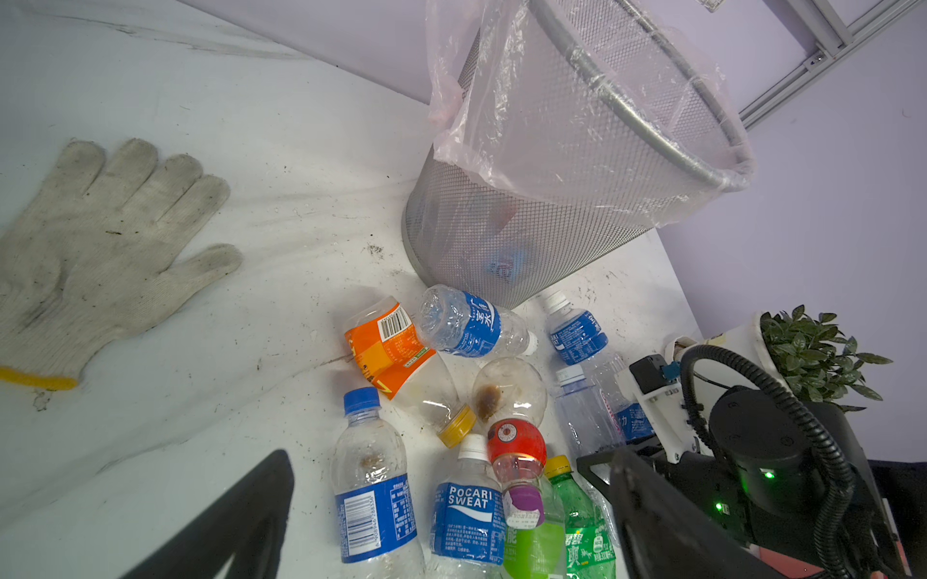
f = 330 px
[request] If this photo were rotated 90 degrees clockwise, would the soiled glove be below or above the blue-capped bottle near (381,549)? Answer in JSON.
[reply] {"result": "above"}
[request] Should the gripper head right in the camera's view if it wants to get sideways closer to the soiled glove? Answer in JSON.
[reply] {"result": "no"}
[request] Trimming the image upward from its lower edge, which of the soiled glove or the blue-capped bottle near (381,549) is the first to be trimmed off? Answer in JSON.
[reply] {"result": "the blue-capped bottle"}
